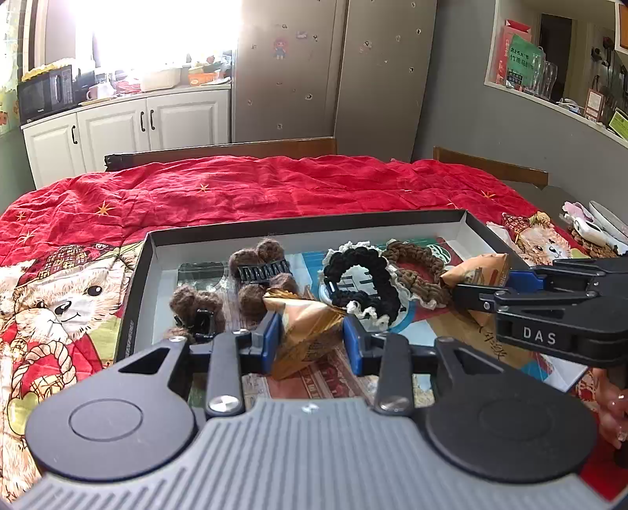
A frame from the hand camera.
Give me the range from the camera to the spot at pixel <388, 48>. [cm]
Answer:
106.8 cm.
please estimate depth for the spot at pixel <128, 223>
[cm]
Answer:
27.7 cm.
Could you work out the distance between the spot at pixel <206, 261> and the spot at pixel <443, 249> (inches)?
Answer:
9.0 in.
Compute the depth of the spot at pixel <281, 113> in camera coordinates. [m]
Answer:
1.154 m.
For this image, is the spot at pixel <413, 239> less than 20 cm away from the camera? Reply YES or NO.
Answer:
NO.
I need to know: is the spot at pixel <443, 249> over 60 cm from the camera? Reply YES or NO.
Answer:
NO.
